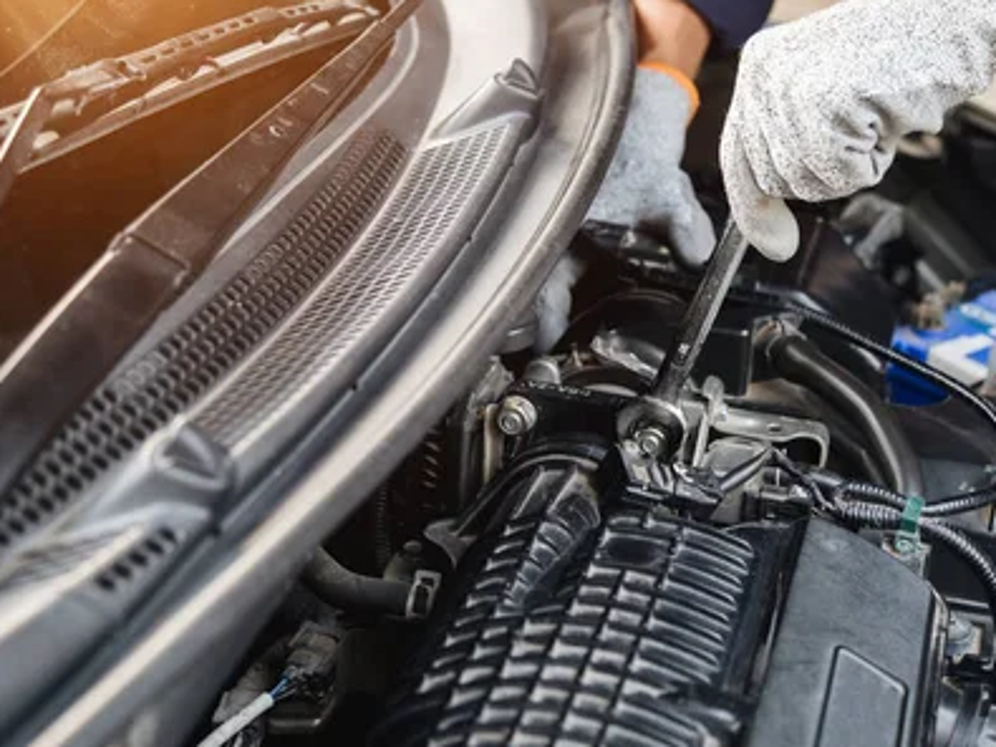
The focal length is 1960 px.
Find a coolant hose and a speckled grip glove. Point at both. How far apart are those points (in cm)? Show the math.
Coolant hose: pixel (851, 407), depth ~ 94.1 cm
Speckled grip glove: pixel (891, 74), depth ~ 87.9 cm
Offset across the image ~ 15.2 cm
Depth offset = 94.1 - 87.9 = 6.2 cm
Straight-line distance = sqrt(offset across the image**2 + depth offset**2) = sqrt(15.2**2 + 6.2**2) = 16.4 cm
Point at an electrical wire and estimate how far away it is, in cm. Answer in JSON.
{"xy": [883, 354], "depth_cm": 98.1}
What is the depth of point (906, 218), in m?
1.324
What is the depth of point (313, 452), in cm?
74.6
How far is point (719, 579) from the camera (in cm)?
78.7
